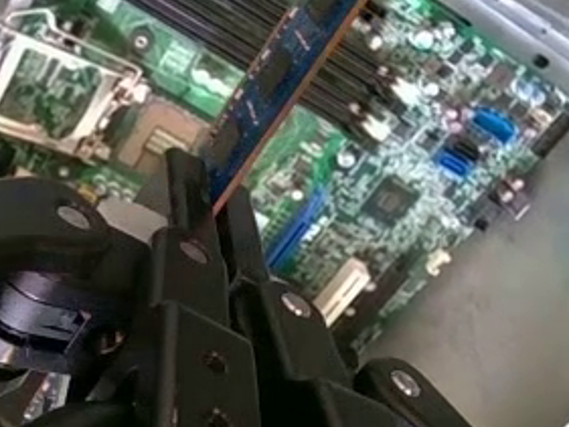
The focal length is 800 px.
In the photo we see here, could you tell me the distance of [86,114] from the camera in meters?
0.359

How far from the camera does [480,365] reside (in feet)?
1.240

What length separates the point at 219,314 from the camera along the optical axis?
0.111 m

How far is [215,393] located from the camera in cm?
8.6

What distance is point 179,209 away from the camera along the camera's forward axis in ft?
0.472

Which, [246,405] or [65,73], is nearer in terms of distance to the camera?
[246,405]

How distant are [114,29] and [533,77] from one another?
193 millimetres

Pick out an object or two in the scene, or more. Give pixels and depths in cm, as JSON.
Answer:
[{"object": "ram", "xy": [296, 53], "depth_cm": 15.3}, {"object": "motherboard", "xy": [408, 154], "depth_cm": 39.9}]

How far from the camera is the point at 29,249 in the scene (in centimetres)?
9.8

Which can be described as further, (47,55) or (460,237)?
(460,237)

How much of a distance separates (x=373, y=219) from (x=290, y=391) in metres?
0.313

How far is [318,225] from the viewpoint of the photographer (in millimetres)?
412

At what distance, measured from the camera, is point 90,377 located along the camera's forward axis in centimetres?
11.1

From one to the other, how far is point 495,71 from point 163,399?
33.0cm

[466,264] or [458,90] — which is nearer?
[458,90]

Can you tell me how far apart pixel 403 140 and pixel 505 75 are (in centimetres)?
5.3

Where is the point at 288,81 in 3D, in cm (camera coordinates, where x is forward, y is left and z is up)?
(15.2, 0.0, 2.5)

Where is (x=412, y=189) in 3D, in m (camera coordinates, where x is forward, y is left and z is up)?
(0.408, -0.061, 0.012)
